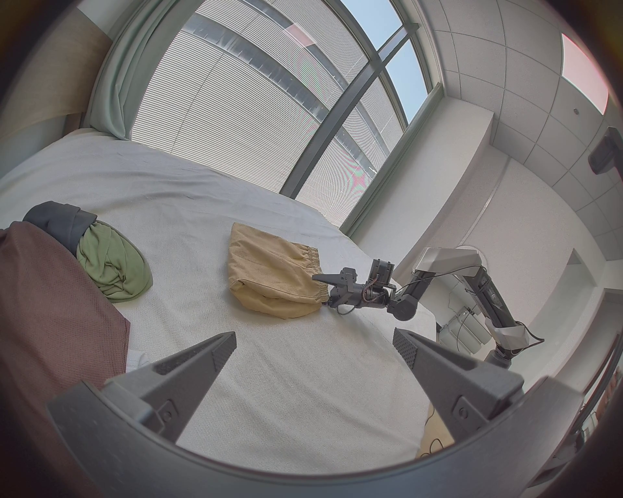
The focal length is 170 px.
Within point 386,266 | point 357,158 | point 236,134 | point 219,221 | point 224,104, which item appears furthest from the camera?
point 357,158

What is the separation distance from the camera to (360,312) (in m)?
0.485

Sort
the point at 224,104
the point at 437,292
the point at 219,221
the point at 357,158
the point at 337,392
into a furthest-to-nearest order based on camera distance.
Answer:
the point at 437,292 > the point at 357,158 > the point at 224,104 > the point at 219,221 > the point at 337,392

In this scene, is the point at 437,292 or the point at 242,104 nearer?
the point at 242,104

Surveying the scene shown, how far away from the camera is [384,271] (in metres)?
0.386

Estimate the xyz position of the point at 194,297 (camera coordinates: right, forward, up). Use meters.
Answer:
(-0.188, 0.231, -0.076)

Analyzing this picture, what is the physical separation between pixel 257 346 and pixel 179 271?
18.5 centimetres

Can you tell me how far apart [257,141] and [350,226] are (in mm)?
1461

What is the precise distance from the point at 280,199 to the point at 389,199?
1479mm

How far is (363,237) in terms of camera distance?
2.163 meters

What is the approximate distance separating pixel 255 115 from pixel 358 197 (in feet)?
5.044

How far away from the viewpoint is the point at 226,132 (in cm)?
90.3

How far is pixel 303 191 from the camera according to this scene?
5.178ft

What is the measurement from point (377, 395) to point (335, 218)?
6.471ft

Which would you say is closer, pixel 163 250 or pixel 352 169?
pixel 163 250

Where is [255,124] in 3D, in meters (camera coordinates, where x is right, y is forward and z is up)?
(-0.396, 0.990, 0.885)

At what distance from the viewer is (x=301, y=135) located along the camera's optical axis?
4.166ft

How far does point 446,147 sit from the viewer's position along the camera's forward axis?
5.045 feet

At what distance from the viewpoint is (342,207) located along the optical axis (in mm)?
2052

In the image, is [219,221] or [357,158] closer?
[219,221]

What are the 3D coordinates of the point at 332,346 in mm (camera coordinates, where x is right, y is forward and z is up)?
(43, 316, -200)

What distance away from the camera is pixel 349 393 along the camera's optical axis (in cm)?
23.5

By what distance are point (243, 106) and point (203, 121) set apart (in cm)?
28.5
